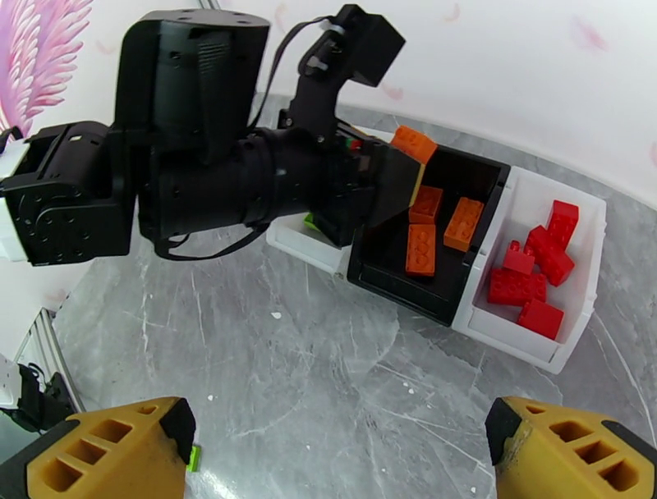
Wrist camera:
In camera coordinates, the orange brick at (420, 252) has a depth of 375 millimeters.
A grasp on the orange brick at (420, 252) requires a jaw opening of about 31 millimeters.
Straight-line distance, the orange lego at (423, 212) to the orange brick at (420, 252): 53 millimeters.
